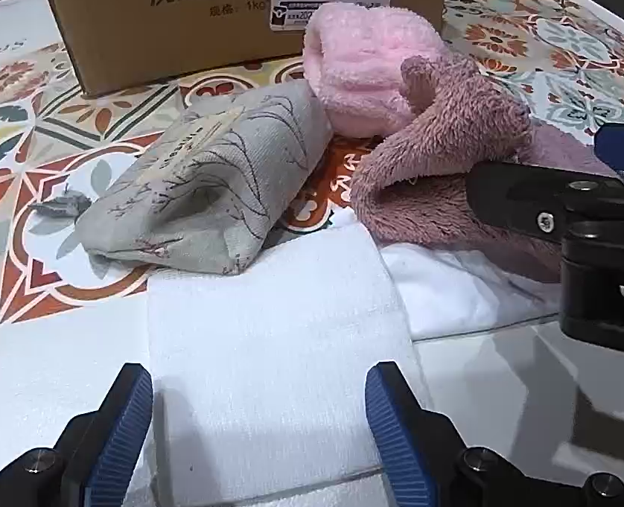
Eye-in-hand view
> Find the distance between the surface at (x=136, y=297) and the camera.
14.8cm
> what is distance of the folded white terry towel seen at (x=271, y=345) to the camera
13.7cm
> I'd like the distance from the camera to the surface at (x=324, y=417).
12.3cm
